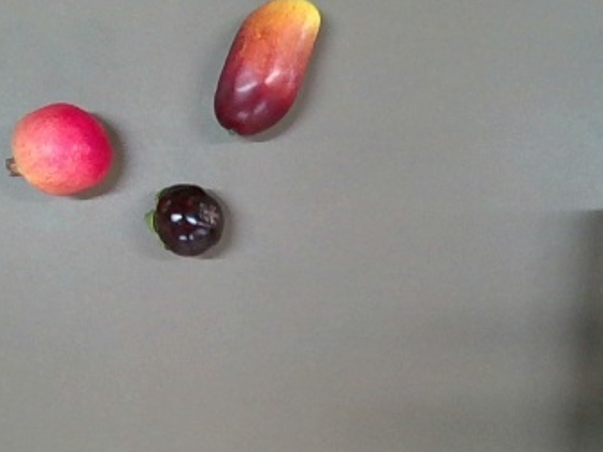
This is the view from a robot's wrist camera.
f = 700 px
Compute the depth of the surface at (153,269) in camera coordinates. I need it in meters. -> 0.631 m.
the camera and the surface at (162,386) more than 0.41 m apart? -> Yes.
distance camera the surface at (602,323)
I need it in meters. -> 0.628 m.
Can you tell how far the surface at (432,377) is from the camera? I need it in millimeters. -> 627 mm.
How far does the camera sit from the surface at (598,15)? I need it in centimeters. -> 62.9 cm.
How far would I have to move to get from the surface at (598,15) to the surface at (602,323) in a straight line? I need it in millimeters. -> 267 mm.
